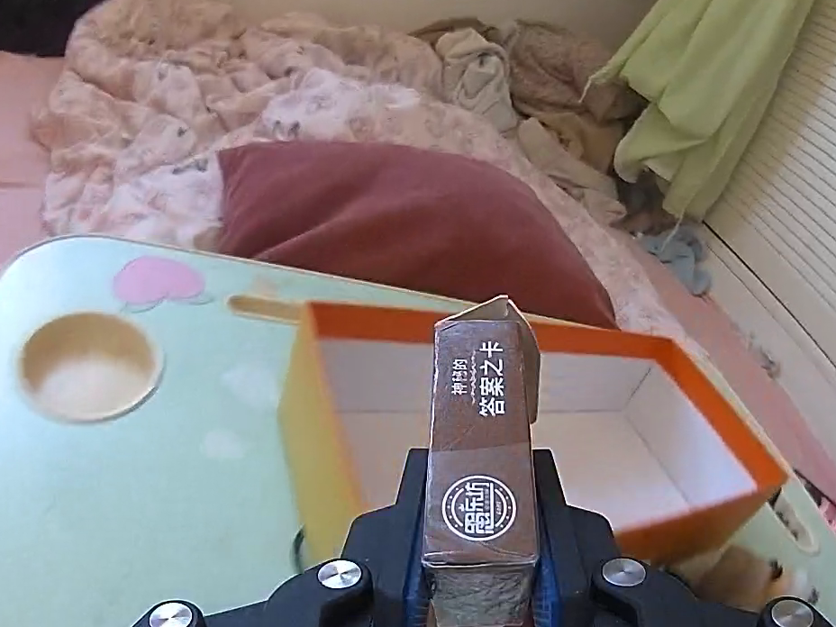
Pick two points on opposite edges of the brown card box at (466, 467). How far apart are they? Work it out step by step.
True size ≈ 1.8 cm
Edges: (428, 467), (532, 468)
Apparent size = √((532 − 428)² + (468 − 467)²) = 104 px
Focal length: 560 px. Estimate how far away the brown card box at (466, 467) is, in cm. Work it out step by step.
Distance = focal length × true size ÷ apparent size = 560 × 1.8 ÷ 104 = 9.7 cm
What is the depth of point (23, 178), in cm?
52.5
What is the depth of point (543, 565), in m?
0.077
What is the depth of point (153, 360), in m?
0.247
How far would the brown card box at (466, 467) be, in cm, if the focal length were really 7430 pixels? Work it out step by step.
Distance = focal length × true size ÷ apparent size = 7430 × 1.8 ÷ 104 = 128.6 cm
